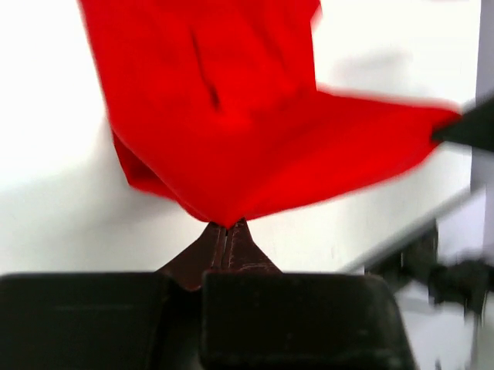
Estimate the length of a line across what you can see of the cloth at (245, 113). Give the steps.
True size ≈ 29.9 cm
Edge pixels: (109, 113), (458, 113)
Size in pixels = 458 - 109 = 349 px
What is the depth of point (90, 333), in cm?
3.1
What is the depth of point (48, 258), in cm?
27.3
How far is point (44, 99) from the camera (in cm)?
24.7
